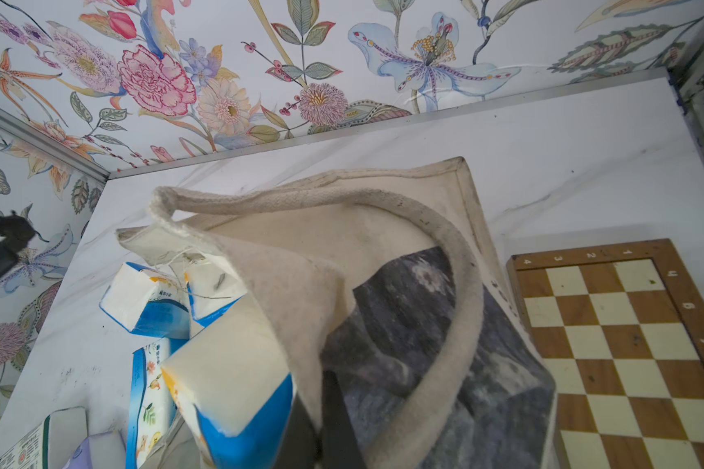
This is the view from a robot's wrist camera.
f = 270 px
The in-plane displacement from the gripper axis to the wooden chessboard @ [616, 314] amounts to 26.2 centimeters to the right and 7.9 centimeters down.
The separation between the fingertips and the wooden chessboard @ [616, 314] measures 30.1 centimeters.
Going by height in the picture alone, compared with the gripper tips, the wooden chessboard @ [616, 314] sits higher.
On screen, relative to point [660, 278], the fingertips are lower.
